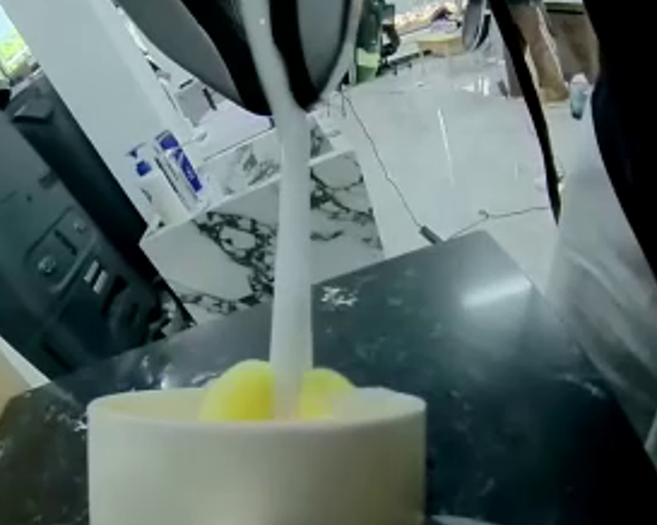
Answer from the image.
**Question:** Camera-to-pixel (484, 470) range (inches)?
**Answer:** 5.1 inches

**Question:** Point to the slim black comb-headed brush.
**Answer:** I can't see the slim black comb-headed brush here.

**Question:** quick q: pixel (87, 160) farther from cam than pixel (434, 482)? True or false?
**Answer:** true

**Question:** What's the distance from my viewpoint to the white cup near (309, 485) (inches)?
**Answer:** 1.8 inches

